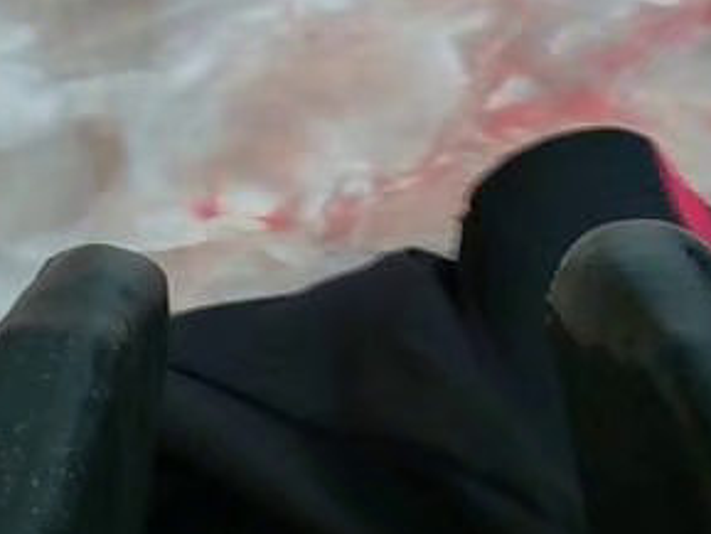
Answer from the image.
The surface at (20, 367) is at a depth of 7.1 centimetres.
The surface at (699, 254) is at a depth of 9.1 centimetres.
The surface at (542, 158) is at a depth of 24.2 centimetres.
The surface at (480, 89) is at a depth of 36.1 centimetres.
